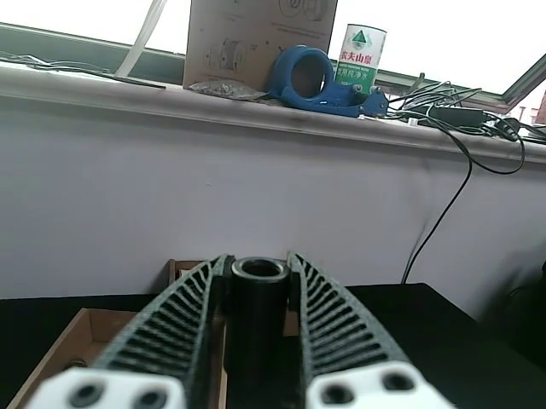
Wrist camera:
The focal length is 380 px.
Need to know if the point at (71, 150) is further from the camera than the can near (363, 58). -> No
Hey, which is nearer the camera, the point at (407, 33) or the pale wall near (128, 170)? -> pale wall near (128, 170)
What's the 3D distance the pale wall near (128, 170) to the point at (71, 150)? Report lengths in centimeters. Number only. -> 6.4
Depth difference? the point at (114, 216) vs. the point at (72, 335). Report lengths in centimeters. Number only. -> 11.1
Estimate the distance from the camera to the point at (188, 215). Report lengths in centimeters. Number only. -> 51.0
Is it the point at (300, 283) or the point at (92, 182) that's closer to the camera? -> point at (300, 283)
